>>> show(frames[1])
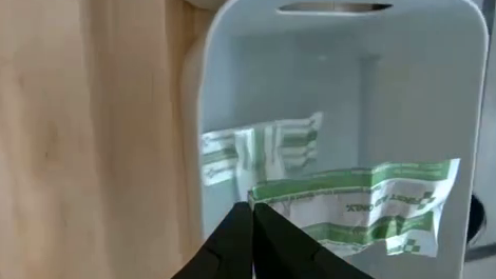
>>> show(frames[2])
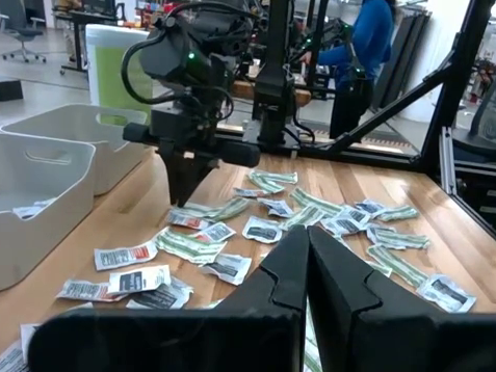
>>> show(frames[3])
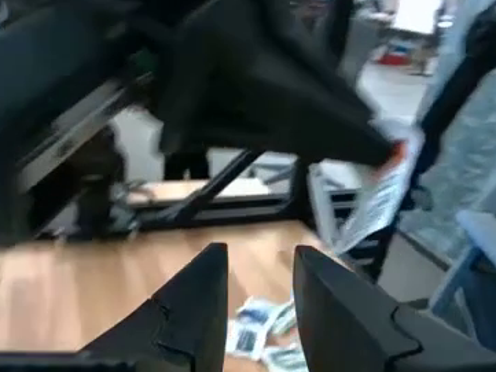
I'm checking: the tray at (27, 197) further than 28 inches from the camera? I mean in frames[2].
no
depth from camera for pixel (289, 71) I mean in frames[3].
That's 5.9 inches.
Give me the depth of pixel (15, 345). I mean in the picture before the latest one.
It's about 10.5 inches away.
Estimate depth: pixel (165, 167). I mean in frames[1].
I'd say 7.9 inches.
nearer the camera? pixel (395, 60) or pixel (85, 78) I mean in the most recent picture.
Going with pixel (85, 78).
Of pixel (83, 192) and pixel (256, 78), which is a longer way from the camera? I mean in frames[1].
Farther: pixel (256, 78)
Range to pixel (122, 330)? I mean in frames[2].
It's roughly 1.4 inches from the lens.
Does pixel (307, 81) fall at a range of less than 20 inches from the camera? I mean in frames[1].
yes
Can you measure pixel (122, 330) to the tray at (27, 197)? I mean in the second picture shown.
20.0 inches or so.
